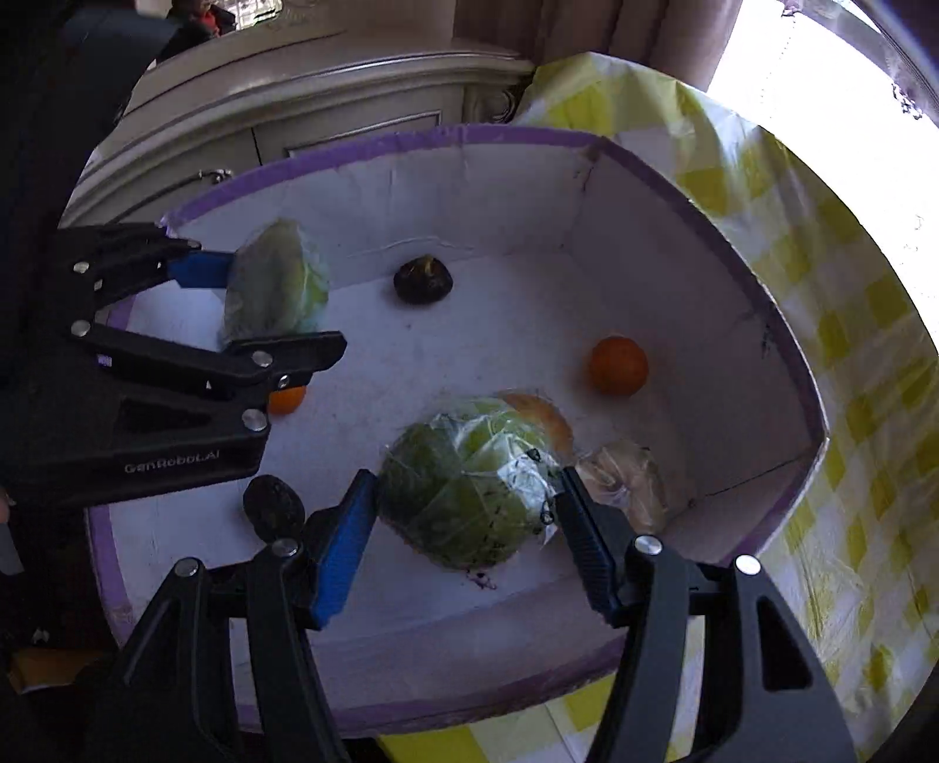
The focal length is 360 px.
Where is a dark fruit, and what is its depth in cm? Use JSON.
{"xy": [422, 282], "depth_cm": 24.6}
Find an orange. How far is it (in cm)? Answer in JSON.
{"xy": [617, 367], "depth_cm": 21.6}
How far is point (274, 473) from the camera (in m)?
0.198
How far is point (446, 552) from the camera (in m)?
0.100
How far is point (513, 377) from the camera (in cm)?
24.0
